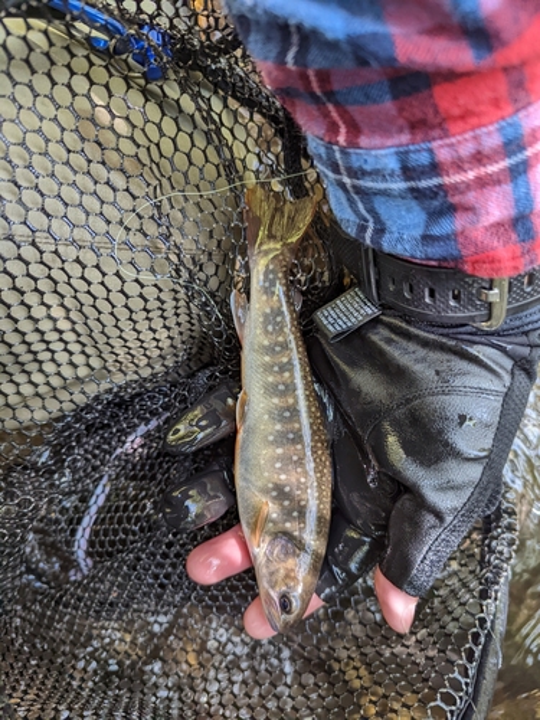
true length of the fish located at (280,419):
19.5 centimeters.
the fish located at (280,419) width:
3.9 centimeters.
